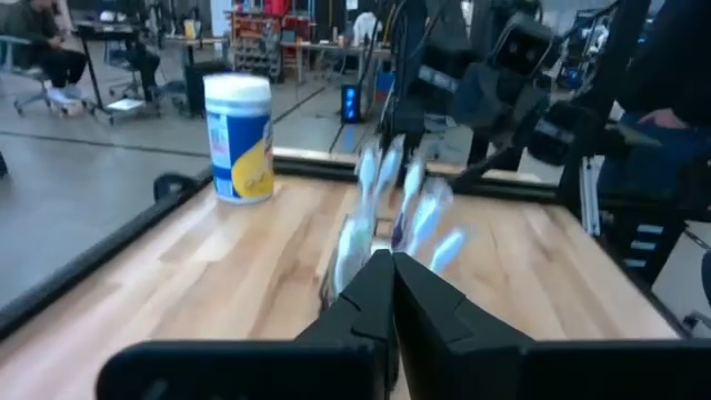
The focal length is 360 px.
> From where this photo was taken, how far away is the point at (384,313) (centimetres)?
6.8 centimetres
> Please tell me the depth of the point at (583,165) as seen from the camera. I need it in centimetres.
74.7 centimetres
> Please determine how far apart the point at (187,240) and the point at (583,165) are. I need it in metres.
0.776 metres
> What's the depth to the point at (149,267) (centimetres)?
50.4 centimetres
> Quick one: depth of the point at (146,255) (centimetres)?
52.6 centimetres
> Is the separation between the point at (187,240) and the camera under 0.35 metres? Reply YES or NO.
NO
